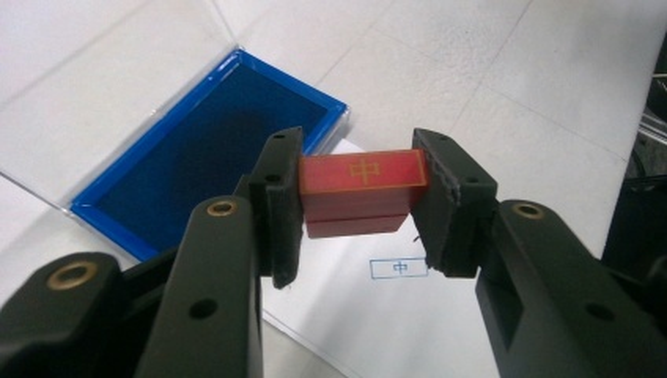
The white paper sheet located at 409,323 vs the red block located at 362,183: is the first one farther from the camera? yep
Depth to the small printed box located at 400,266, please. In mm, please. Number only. 177
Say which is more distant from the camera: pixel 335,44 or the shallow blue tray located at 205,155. pixel 335,44
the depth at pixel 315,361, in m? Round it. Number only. 0.16
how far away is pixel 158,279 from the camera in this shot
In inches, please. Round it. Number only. 3
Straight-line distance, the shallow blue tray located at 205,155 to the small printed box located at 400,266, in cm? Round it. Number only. 12
